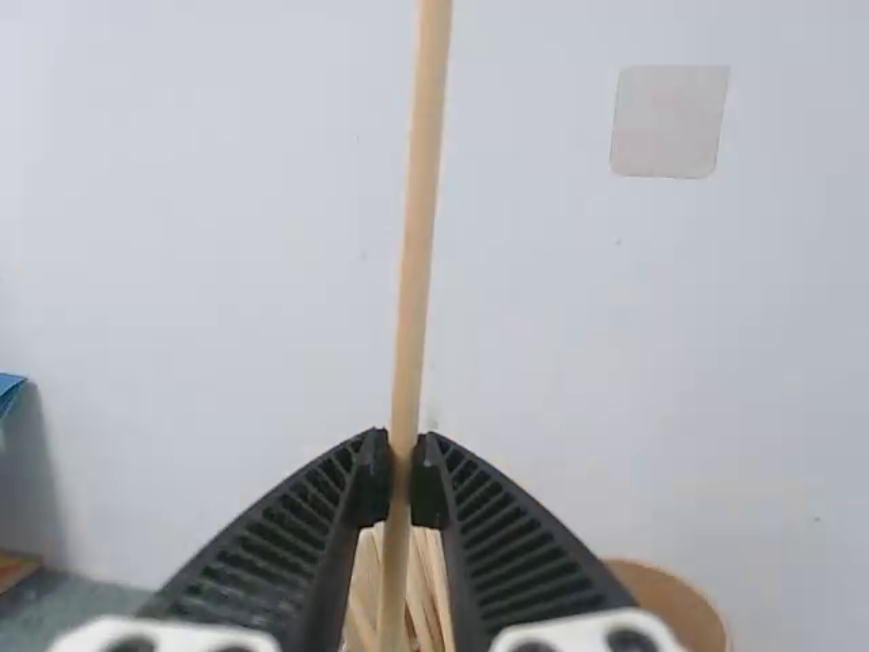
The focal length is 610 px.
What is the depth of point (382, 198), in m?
0.386
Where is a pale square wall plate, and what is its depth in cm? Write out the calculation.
Location: (668, 122)
Opposite edges: (664, 177), (672, 66)
Apparent size = √((672 − 664)² + (177 − 66)²) = 111 px
Real size ≈ 5.7 cm
Distance = focal length × real size ÷ apparent size = 610 × 5.7 ÷ 111 = 31.3 cm
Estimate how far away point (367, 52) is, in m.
0.365
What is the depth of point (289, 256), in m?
0.412
